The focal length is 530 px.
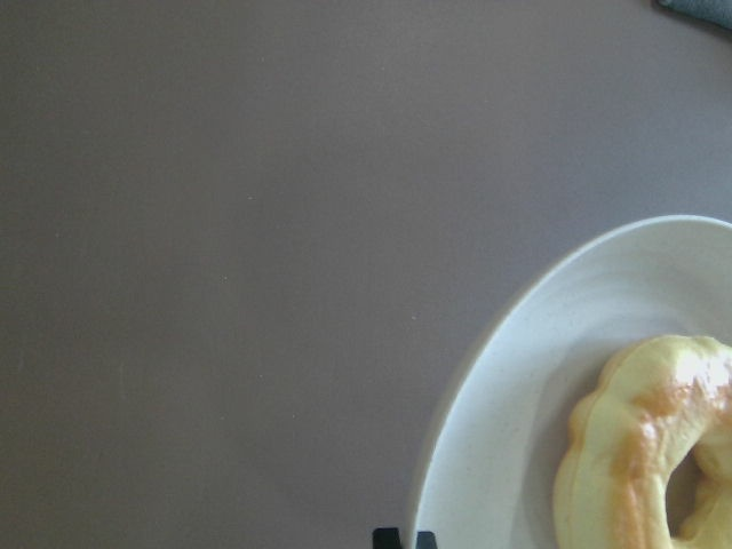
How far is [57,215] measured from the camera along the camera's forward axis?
0.804 ft

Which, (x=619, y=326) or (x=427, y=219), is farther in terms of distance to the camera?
(x=427, y=219)

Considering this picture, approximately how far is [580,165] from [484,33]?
4.14 inches

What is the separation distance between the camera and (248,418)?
0.866 feet

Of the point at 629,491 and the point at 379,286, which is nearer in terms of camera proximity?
the point at 629,491

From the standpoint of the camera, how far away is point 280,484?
0.266 m

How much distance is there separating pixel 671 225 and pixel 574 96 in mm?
198

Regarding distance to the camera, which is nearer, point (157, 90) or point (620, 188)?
point (157, 90)

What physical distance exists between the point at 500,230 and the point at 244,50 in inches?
7.01

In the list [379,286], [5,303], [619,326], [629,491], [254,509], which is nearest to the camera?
[629,491]

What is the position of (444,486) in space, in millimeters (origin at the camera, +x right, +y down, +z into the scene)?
(25, 67, 171)

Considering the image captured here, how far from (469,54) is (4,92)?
252 mm

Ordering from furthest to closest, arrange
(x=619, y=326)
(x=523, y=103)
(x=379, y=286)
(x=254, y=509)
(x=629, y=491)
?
(x=523, y=103) > (x=379, y=286) > (x=254, y=509) > (x=619, y=326) > (x=629, y=491)

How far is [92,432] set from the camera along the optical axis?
0.789ft

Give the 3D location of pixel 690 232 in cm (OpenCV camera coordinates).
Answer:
(11.6, -1.6, 19.0)

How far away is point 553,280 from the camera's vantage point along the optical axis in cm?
18.7

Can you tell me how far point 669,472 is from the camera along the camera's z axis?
0.557 ft

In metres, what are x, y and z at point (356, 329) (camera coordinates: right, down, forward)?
(-0.006, 0.028, 0.288)

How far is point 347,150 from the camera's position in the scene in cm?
29.7

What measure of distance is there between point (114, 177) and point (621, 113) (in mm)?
324

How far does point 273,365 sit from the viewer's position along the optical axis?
0.271 m

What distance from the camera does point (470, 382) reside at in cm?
17.8

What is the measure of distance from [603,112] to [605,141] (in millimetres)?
20
